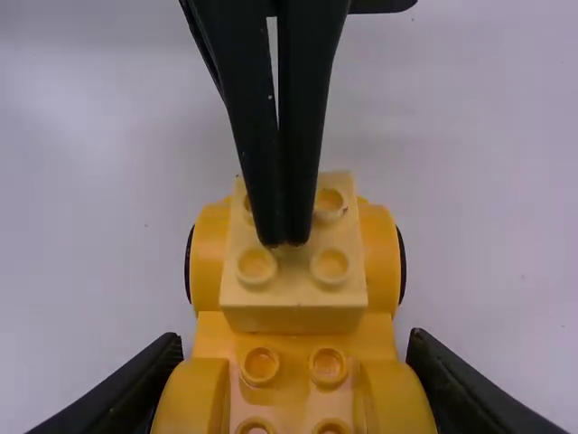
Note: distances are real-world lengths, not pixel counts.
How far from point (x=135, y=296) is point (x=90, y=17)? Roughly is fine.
23cm
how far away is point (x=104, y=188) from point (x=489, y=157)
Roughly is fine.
17cm
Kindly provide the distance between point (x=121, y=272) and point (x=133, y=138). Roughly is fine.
7cm
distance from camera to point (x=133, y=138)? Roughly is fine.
17cm
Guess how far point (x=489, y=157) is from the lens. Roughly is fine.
16cm
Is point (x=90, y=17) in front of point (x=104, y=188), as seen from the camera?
no
